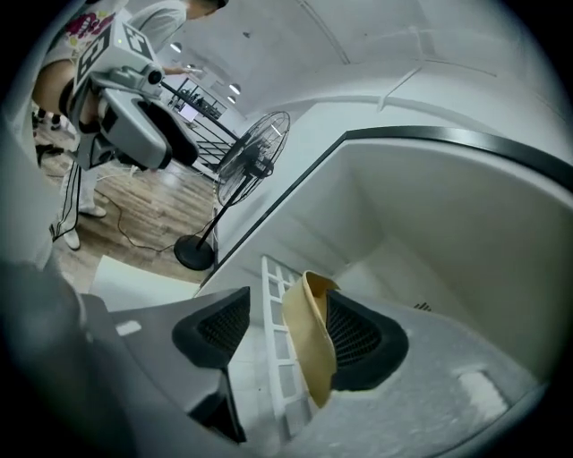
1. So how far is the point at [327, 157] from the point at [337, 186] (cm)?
3.9 cm
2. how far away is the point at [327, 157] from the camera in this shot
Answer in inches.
6.1 in
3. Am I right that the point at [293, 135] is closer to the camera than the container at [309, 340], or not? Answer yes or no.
No
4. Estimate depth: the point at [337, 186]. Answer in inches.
6.6 in
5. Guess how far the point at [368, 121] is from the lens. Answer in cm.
73.0 cm
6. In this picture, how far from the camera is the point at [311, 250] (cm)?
21.5 cm
